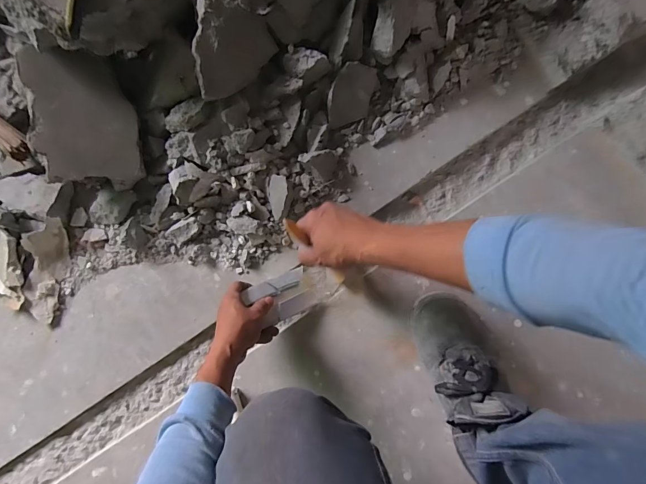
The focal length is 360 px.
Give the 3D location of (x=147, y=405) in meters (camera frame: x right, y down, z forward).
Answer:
(-0.324, 0.303, 0.651)

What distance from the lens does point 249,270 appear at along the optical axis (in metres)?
0.642

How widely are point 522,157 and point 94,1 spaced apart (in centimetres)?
69.1

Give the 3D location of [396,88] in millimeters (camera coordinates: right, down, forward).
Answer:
(123, -261, 622)

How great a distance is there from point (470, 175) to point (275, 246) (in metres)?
0.363

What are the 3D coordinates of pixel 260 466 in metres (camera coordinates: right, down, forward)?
(-0.057, 0.202, 0.324)

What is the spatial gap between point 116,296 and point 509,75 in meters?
0.800

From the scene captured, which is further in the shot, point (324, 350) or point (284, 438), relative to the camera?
point (324, 350)

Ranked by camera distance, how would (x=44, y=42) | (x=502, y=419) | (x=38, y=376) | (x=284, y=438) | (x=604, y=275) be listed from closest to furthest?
(x=604, y=275)
(x=284, y=438)
(x=502, y=419)
(x=44, y=42)
(x=38, y=376)

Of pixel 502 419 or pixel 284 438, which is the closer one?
pixel 284 438

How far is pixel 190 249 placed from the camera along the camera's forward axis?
25.12 inches

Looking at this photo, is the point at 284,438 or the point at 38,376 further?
the point at 38,376

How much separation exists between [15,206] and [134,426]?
0.459 metres

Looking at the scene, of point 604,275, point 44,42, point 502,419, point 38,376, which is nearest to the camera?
point 604,275

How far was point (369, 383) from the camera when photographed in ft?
2.040

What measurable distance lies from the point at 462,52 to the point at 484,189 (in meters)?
0.231

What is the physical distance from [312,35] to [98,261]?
21.96 inches

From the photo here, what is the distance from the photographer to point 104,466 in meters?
0.629

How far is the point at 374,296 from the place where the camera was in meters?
0.624

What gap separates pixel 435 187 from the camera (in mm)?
650

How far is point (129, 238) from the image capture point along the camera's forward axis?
0.622 m

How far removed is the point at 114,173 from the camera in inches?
23.06

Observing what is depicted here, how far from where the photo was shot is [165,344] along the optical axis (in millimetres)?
650
